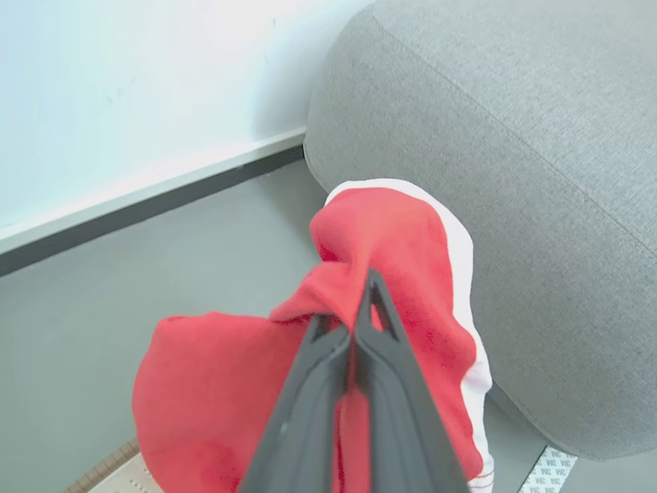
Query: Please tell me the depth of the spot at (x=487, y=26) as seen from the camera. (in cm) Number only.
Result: 40.9
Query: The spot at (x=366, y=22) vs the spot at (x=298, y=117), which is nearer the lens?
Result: spot at (x=366, y=22)
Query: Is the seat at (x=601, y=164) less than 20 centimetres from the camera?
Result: no
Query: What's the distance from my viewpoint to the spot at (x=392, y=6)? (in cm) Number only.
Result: 43.3
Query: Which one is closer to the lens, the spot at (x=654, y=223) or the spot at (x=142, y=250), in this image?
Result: spot at (x=654, y=223)
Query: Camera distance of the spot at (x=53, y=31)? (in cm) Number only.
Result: 36.7
